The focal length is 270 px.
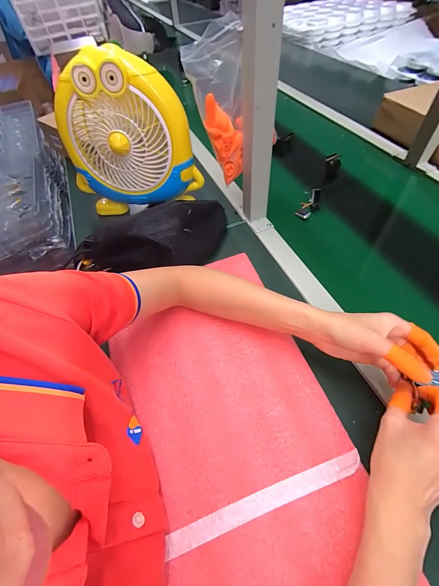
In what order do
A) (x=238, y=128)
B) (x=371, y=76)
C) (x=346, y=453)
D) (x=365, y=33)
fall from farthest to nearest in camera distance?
(x=365, y=33), (x=371, y=76), (x=238, y=128), (x=346, y=453)

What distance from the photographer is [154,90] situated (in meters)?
0.43

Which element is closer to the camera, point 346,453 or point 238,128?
point 346,453

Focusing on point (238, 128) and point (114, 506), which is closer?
point (114, 506)

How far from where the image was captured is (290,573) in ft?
0.83

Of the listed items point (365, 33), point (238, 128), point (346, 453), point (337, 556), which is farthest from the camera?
point (365, 33)

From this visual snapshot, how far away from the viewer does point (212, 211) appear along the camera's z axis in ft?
1.77

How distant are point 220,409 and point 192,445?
0.05 m

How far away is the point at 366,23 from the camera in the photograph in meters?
1.36

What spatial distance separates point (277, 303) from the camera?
0.34 metres

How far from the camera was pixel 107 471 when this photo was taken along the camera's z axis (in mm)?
203

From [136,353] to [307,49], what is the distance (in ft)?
5.79

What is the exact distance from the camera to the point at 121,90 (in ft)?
1.39

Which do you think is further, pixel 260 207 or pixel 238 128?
pixel 260 207

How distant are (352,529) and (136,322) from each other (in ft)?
1.18

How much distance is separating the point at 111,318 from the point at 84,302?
3.6 centimetres

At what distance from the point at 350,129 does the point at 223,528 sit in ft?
3.21

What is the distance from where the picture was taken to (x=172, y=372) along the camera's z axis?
37.4 cm

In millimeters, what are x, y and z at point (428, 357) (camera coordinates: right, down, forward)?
(227, 70, 287)

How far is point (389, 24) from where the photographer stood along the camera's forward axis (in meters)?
1.37

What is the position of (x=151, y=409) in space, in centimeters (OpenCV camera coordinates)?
(-8.8, 15.3, 34.9)

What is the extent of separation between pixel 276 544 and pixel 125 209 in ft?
2.04

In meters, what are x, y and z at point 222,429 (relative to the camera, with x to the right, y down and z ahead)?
(0.004, 0.167, 0.326)
